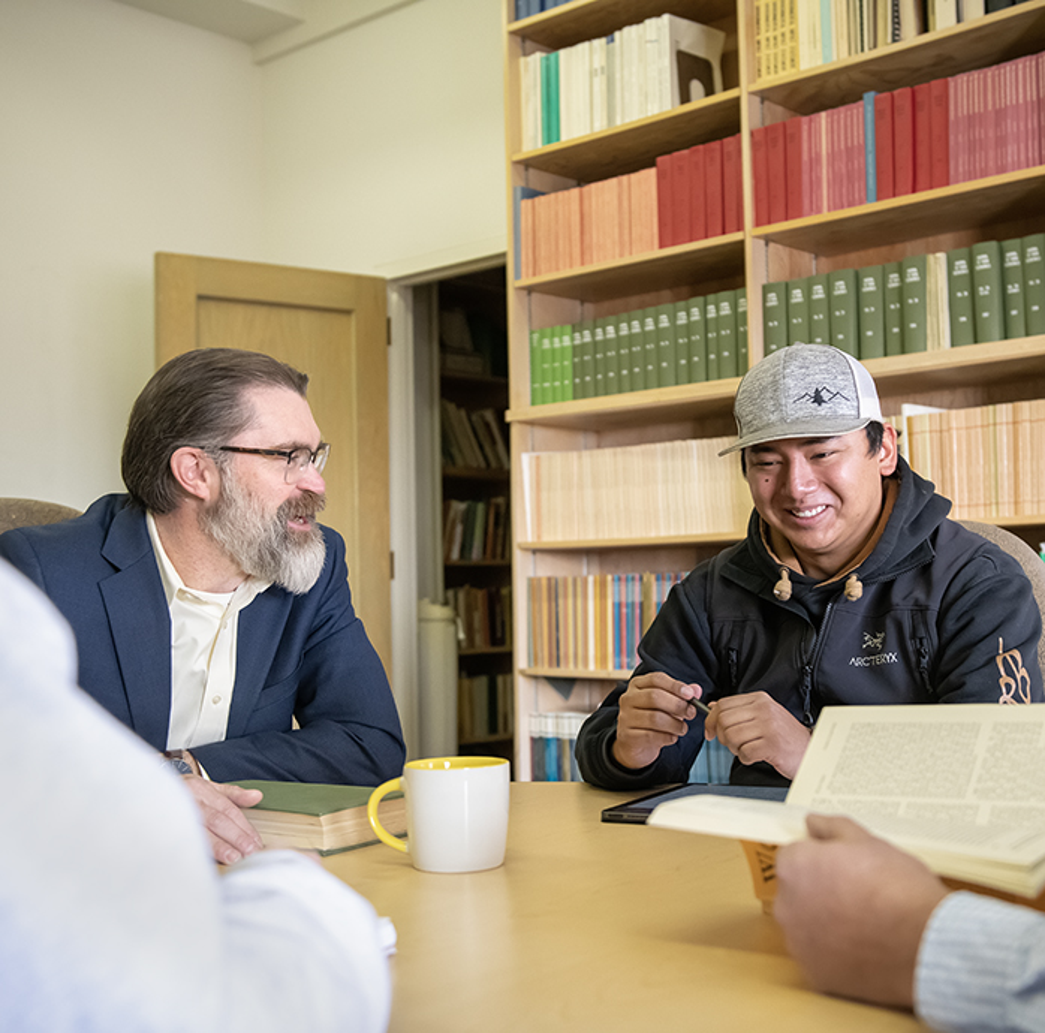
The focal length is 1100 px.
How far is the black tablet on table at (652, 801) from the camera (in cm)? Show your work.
Edge pixels: (601, 819), (788, 788)
Real span ≈ 21.3 cm
Span in pixels = √((788 - 601)² + (819 - 788)²) = 190 px
Depth = focal length · real span / span in pixels = 1100 · 21.3 / 190 = 123.3 cm
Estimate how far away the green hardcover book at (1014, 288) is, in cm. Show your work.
Edge pixels: (1011, 239), (1015, 338)
Real span ≈ 22.1 cm
Span in pixels = √((1015 - 1011)² + (338 - 239)²) = 99 px
Depth = focal length · real span / span in pixels = 1100 · 22.1 / 99 = 245.6 cm
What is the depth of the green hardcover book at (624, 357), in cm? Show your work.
Edge pixels: (623, 313), (625, 392)
Real span ≈ 22.6 cm
Span in pixels = √((625 - 623)² + (392 - 313)²) = 79 px
Depth = focal length · real span / span in pixels = 1100 · 22.6 / 79 = 314.7 cm
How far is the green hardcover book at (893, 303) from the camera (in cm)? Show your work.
Edge pixels: (892, 262), (894, 355)
Real span ≈ 22.2 cm
Span in pixels = √((894 - 892)² + (355 - 262)²) = 93 px
Depth = focal length · real span / span in pixels = 1100 · 22.2 / 93 = 262.6 cm
